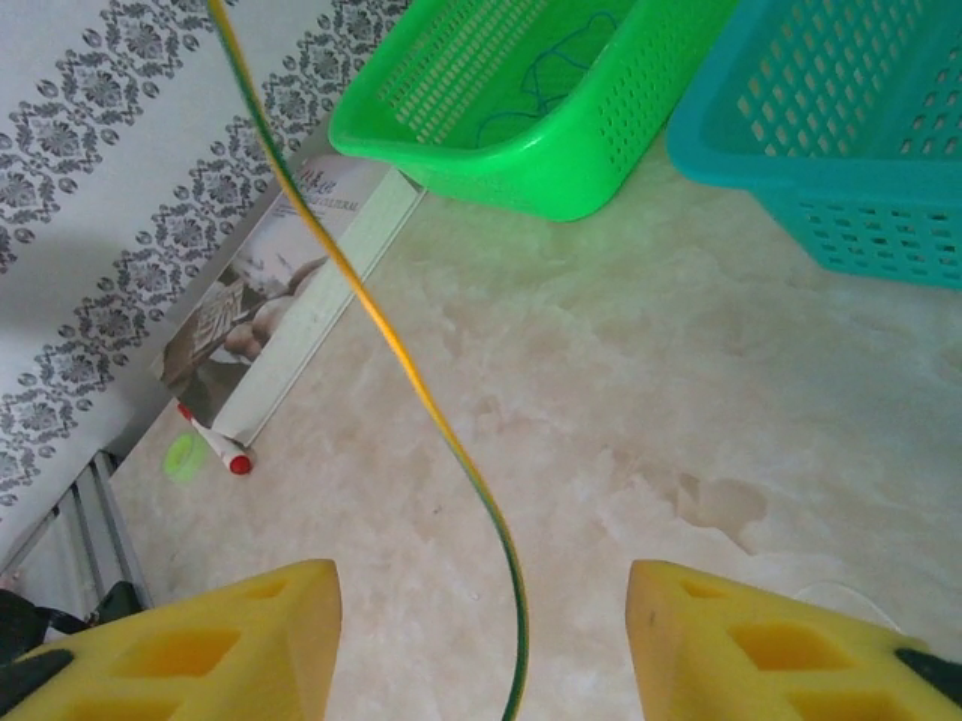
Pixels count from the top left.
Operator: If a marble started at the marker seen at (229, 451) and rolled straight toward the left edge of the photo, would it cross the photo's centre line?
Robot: no
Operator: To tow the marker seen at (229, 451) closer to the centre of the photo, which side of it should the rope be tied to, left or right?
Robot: right
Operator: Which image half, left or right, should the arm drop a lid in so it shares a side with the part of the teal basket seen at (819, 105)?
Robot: right
